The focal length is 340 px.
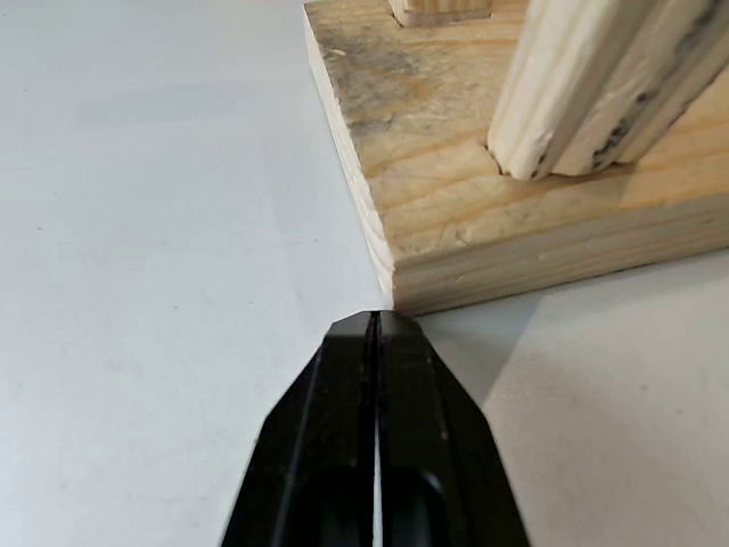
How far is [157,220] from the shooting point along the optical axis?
118mm

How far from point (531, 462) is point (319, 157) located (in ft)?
0.40

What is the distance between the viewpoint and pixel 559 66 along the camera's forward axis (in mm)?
62

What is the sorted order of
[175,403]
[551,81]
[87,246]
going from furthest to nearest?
[87,246]
[175,403]
[551,81]

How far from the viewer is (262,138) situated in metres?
0.14

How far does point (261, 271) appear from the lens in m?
0.11

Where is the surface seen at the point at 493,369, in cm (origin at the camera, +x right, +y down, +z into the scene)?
(3.4, 2.0, 9.7)

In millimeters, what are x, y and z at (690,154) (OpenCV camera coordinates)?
(83, -38, 89)

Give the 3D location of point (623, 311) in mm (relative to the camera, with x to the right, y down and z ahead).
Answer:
(76, 4, 105)

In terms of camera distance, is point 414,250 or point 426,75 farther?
point 426,75

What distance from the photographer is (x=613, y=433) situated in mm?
90

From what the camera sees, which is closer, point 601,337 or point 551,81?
point 551,81

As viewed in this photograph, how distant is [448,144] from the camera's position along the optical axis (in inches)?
3.71

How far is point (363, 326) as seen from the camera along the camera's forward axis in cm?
7.7

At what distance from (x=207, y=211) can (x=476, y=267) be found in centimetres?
9.2

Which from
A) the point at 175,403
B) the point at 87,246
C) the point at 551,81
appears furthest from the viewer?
the point at 87,246

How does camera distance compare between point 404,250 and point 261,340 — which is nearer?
point 404,250

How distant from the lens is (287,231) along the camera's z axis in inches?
4.59

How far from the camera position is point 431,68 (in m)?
0.11

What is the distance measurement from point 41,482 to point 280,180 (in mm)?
109

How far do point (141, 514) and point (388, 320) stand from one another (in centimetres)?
7.3

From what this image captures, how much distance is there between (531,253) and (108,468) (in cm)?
11.8

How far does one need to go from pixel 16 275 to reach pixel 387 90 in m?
0.13
